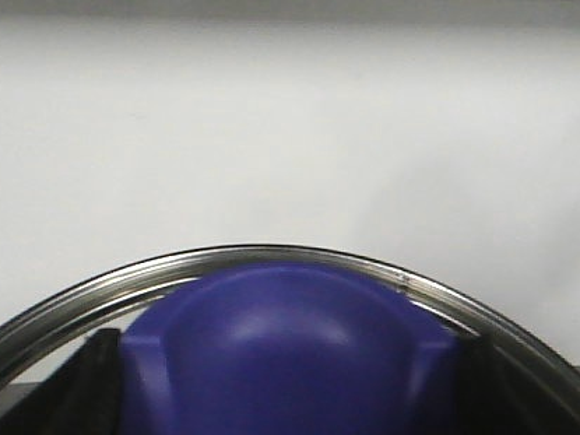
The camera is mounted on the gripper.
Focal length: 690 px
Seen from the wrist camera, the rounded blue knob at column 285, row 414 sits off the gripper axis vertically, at 4 mm down.
